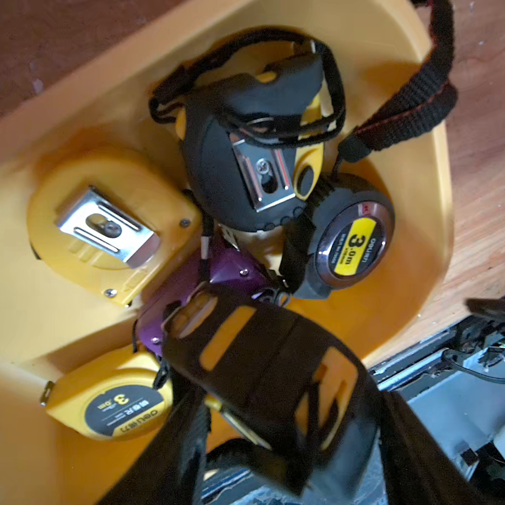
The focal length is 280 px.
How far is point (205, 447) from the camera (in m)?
0.09
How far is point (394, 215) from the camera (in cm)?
15.1
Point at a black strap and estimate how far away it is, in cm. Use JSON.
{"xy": [425, 99], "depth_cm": 9.5}
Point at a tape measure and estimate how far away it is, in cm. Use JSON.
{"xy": [338, 239], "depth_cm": 14.3}
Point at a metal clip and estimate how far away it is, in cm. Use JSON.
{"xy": [94, 219], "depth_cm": 11.0}
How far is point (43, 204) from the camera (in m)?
0.11
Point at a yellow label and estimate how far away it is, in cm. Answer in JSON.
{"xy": [363, 227], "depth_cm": 14.4}
